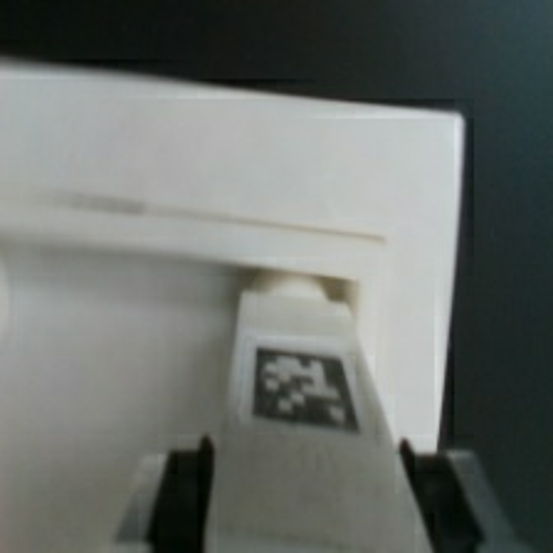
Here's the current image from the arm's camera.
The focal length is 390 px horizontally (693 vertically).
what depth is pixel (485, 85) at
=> Depth: 13.8 cm.
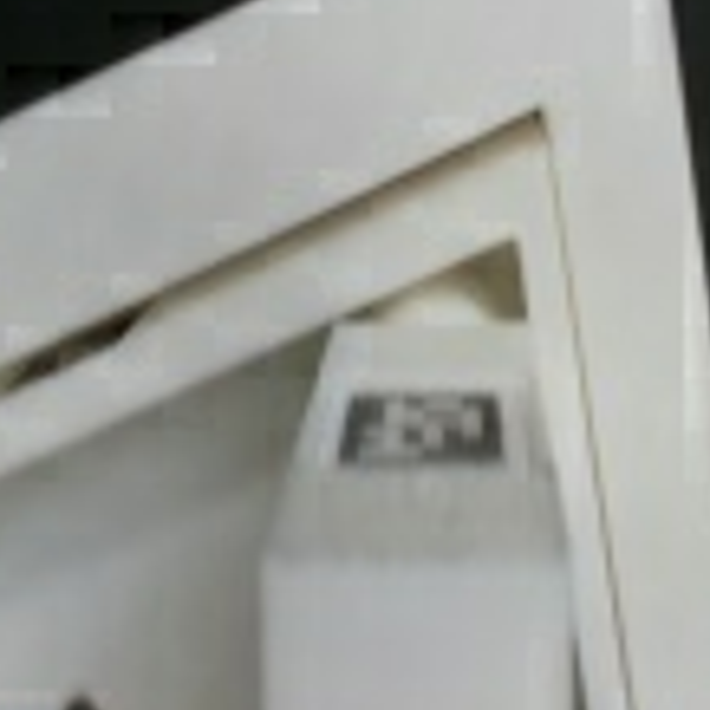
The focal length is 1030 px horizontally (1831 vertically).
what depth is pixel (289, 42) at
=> Depth: 16.1 cm.
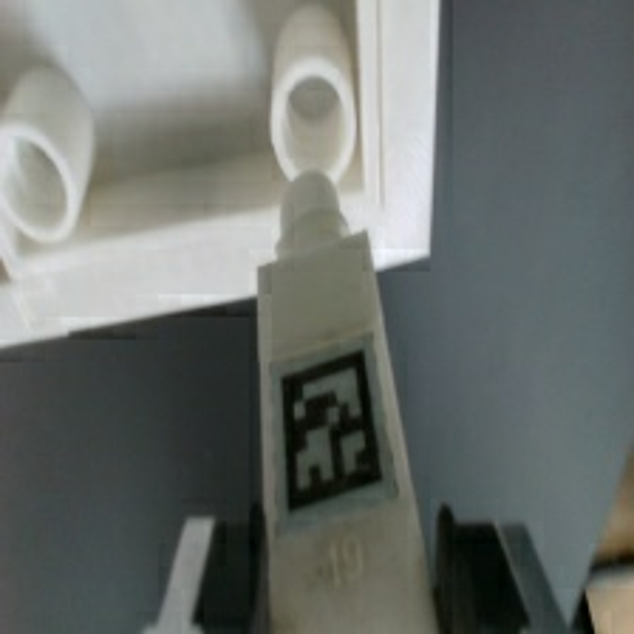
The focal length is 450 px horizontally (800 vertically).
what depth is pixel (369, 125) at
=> Depth: 17.9 cm.
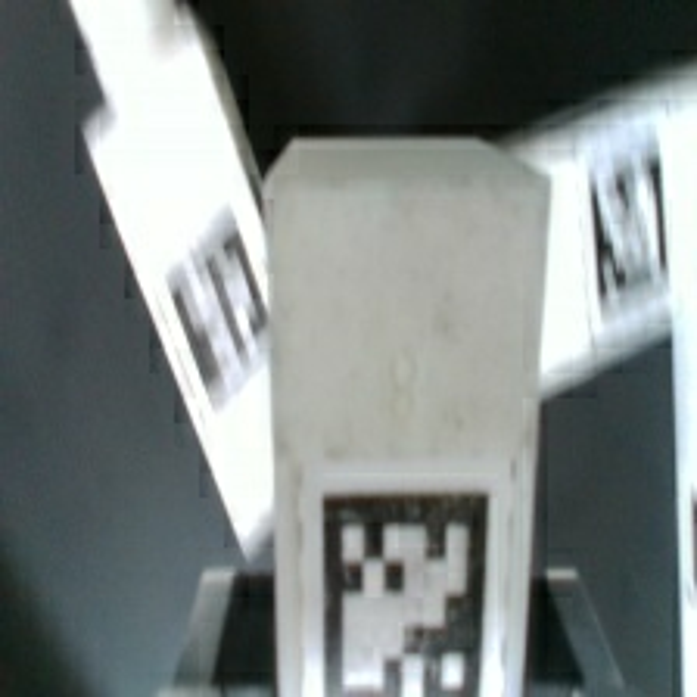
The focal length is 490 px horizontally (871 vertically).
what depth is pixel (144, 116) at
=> Depth: 11.8 cm.
